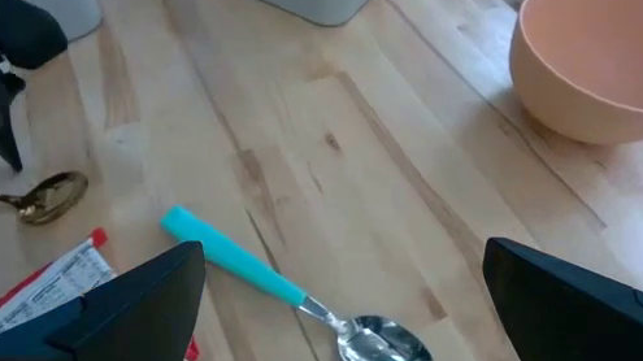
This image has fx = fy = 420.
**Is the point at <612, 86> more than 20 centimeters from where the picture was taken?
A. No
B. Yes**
B.

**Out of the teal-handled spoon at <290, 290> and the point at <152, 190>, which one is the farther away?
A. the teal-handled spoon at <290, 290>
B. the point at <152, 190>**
B.

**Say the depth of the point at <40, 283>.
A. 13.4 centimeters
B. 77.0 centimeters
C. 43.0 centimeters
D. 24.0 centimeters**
D.

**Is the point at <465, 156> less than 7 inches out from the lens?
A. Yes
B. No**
B.

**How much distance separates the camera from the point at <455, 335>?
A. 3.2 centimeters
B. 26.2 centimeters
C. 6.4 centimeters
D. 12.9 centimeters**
B.

